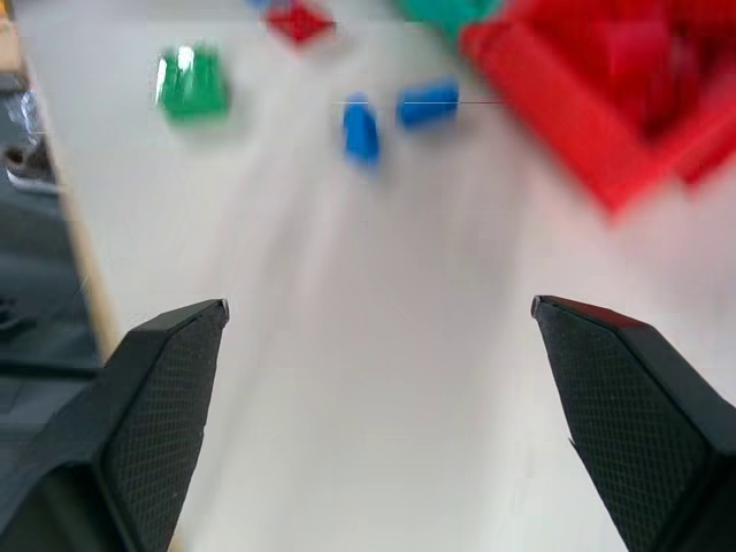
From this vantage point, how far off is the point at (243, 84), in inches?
I'd say 10.8 inches.
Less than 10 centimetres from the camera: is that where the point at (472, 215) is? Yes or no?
No.
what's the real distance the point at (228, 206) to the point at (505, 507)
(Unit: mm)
roughly 186 millimetres
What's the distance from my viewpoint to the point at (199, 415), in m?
I'd estimate 0.088 metres.
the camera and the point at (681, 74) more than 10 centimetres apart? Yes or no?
Yes.
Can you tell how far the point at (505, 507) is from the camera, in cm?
Close to 16.5 centimetres.
